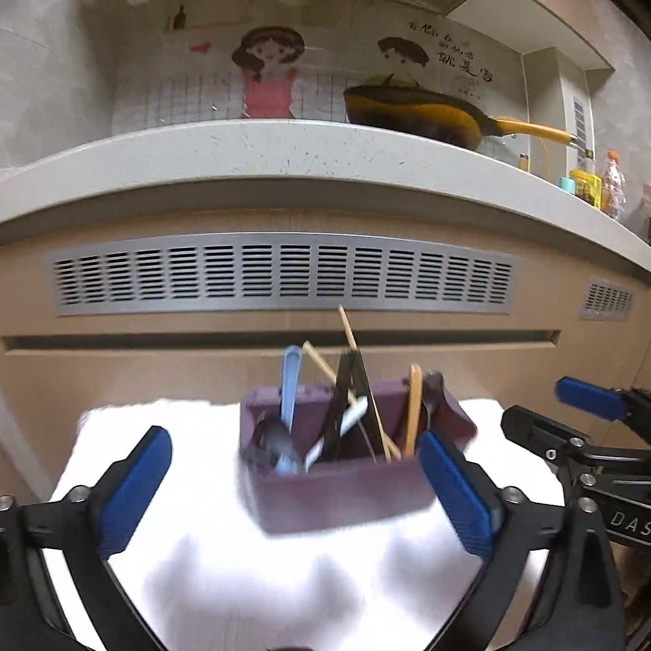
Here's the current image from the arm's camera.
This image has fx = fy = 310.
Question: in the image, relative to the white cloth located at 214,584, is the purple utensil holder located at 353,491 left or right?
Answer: right

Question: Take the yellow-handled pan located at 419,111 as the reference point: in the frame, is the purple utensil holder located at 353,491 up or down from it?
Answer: down

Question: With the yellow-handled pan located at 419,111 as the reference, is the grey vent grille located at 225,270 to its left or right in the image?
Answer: left

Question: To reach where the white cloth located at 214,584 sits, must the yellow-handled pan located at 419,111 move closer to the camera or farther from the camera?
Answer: closer

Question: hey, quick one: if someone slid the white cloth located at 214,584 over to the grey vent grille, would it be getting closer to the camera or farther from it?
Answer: farther

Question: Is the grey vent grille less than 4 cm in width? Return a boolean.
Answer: false

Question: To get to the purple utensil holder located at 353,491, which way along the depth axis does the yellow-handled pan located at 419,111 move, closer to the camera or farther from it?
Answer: closer

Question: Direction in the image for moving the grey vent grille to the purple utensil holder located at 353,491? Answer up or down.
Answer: down

